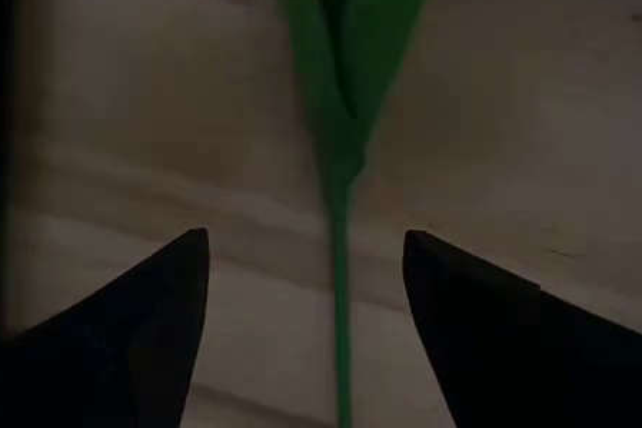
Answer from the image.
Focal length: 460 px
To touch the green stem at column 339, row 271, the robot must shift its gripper 0.011 m to the right, 0.018 m down and 0.023 m forward.
